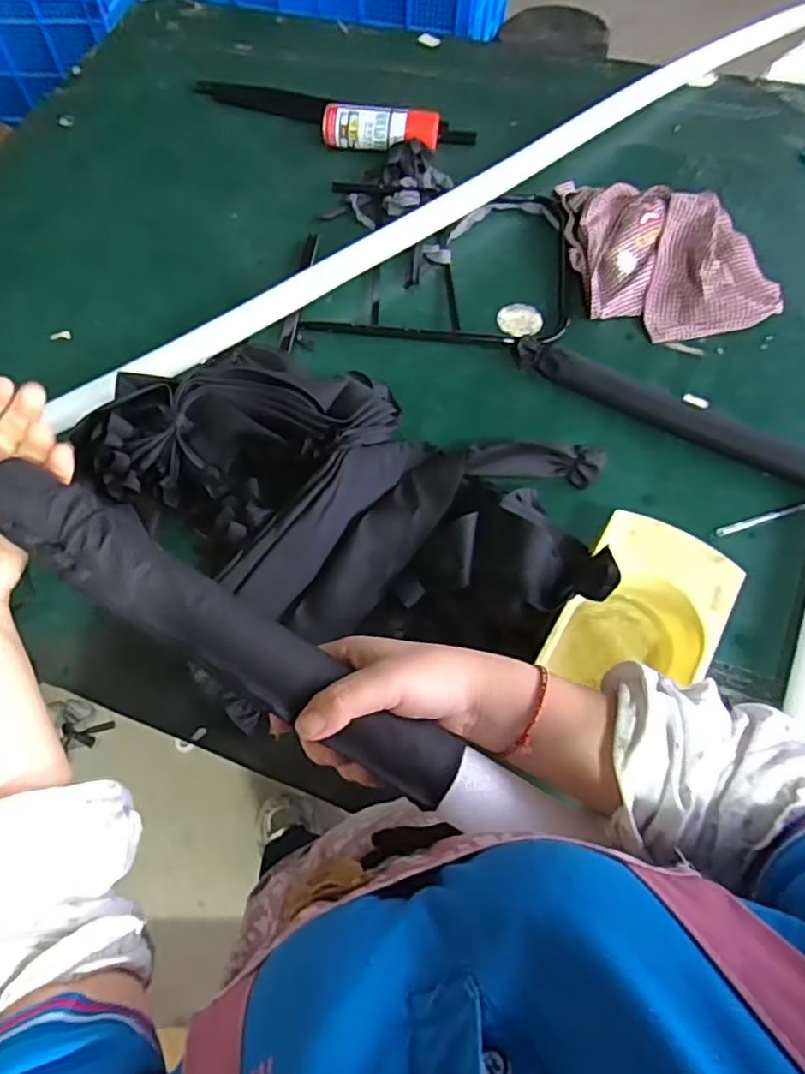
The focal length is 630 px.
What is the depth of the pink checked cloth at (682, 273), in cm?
97.7
